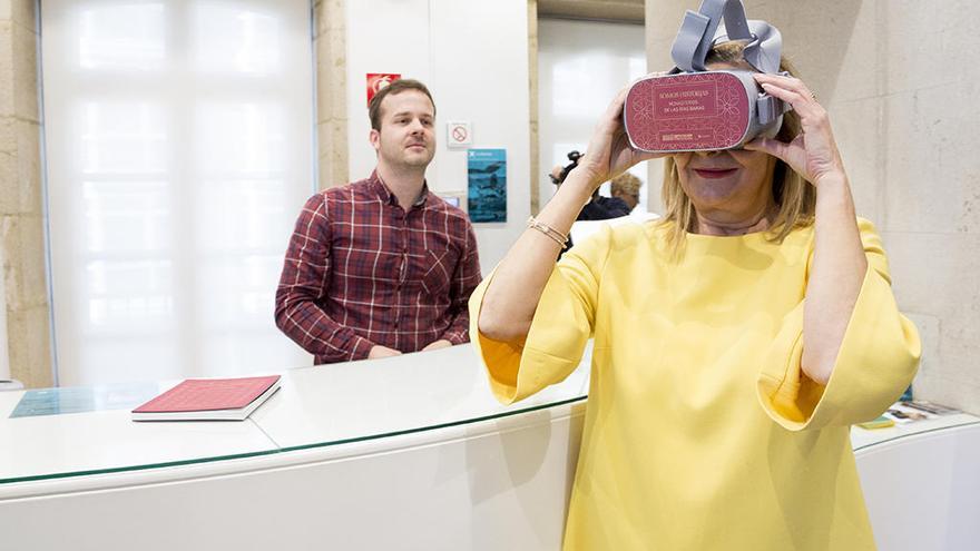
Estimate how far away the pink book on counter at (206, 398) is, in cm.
141.3
